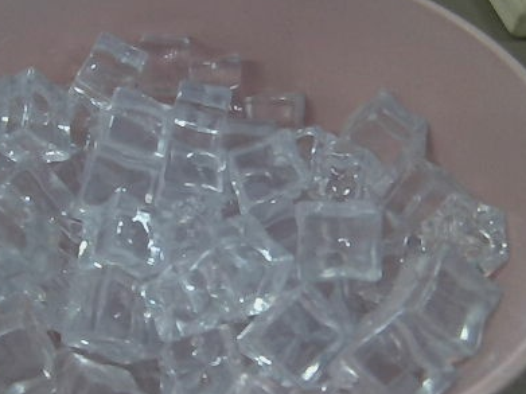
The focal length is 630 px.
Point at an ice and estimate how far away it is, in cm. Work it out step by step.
Pixel: (357, 235)
Edges: (298, 242), (380, 240)
Size in the image = sqrt((380 - 298)^2 + (242 - 240)^2) = 82 px
Physical size ≈ 2.4 cm
Depth = focal length * physical size / size in the image = 630 * 2.4 / 82 = 18.4 cm
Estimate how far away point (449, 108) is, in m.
0.208
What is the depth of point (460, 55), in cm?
20.4
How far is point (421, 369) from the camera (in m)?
0.157
